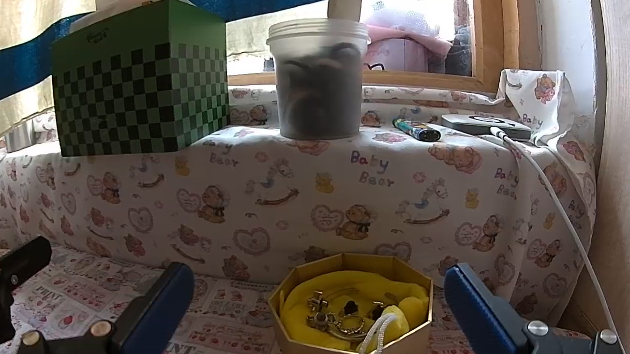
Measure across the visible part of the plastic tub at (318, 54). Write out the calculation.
Actual size ≈ 7.5 cm
Edge pixels: (276, 79), (361, 79)
Size in the image = 361 − 276 = 85 px
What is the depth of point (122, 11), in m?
0.196
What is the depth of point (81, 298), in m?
0.216
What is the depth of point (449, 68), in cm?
41.5
